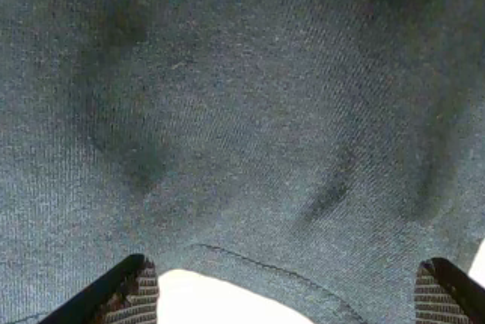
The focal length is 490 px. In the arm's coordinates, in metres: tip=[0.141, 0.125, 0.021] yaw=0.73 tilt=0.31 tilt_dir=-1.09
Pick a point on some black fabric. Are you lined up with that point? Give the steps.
Black fabric: pixel (237, 55)
Where the gripper would land: (294, 170)
Error right in the image ≈ -0.012 m
Error up in the image ≈ 0.033 m
Image right, in the arm's axes = (cos(yaw), sin(yaw)) = (cos(0.73), sin(0.73)) = (0.745, 0.667)
Image up, in the arm's axes = (-sin(yaw), cos(yaw)) = (-0.667, 0.745)
Move = error right × image right + error up × image up = -0.012 × (0.745, 0.667) + 0.033 × (-0.667, 0.745) = (-0.031, 0.017) m
New position = tip + move = (0.141, 0.125) + (-0.031, 0.017) = (0.110, 0.142) m
Distance to move = √((-0.031)² + 0.017²) = 0.035 m
Lined up (within 0.02 m)? 0.035 ≥ 0.02, so no
